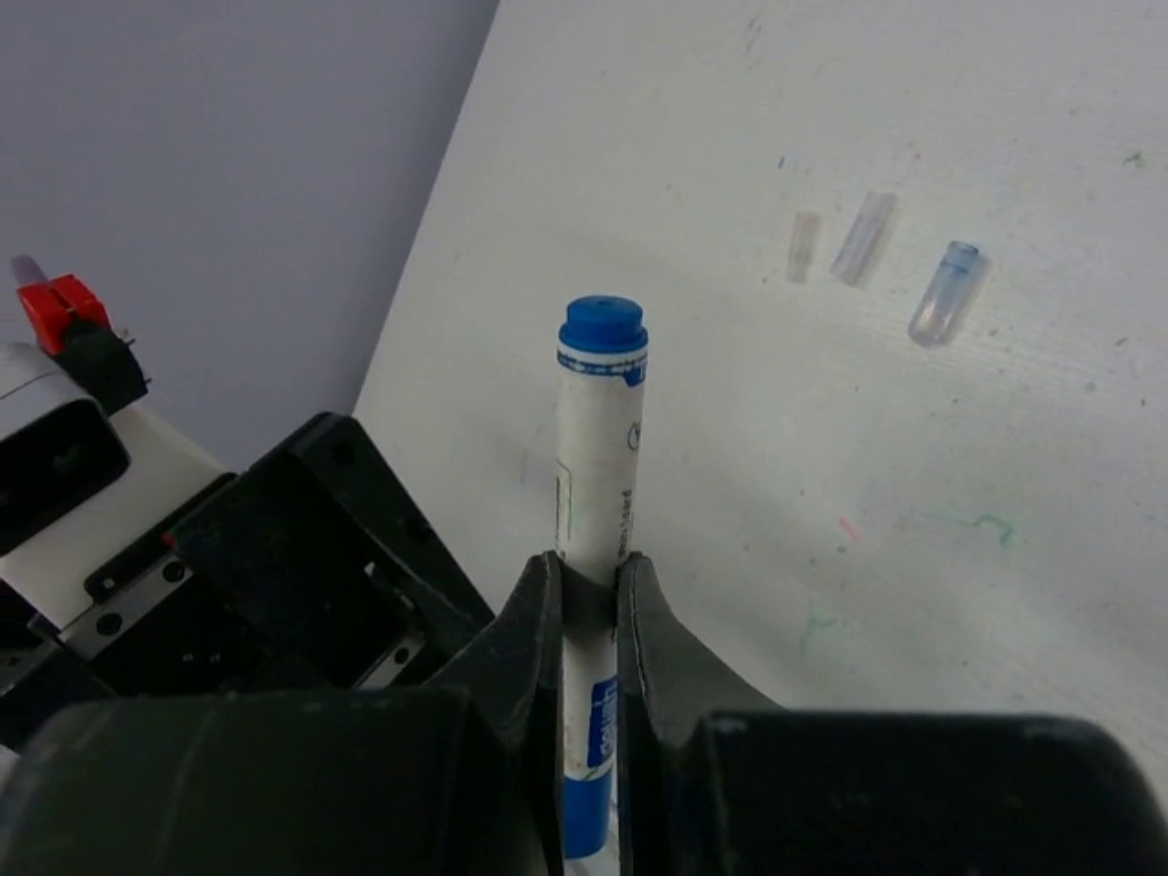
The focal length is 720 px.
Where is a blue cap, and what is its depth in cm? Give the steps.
Pixel: (603, 323)
Edges: (563, 324), (641, 324)
Size in the image = 641 - 563 = 78 px
True size ≈ 1.3 cm
Distance from the camera = focal length × true size / size in the image = 720 × 1.3 / 78 = 12.0 cm
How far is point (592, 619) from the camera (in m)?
0.137
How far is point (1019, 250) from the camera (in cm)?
28.8
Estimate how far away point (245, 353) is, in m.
0.638
